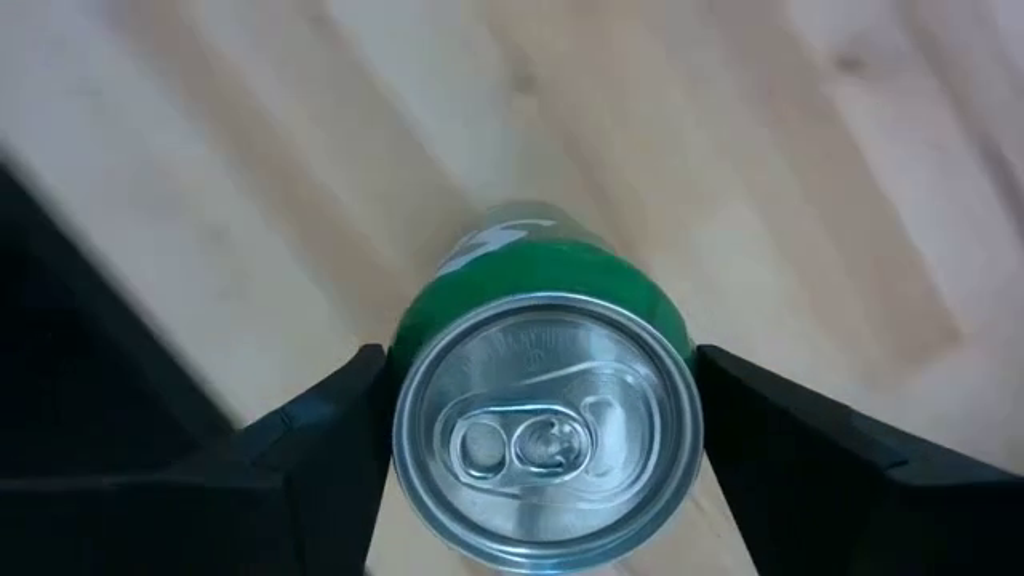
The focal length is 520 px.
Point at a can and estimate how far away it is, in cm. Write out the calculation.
Position in the image: (549, 426)
Edge pixels: (413, 301), (672, 512)
Size in pixels = sqrt((672 - 413)^2 + (512 - 301)^2) = 334 px
Actual size ≈ 6.3 cm
Depth = focal length * actual size / size in pixels = 520 * 6.3 / 334 = 9.8 cm
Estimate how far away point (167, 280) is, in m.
0.219
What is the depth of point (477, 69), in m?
0.195
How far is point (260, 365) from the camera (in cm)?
22.7
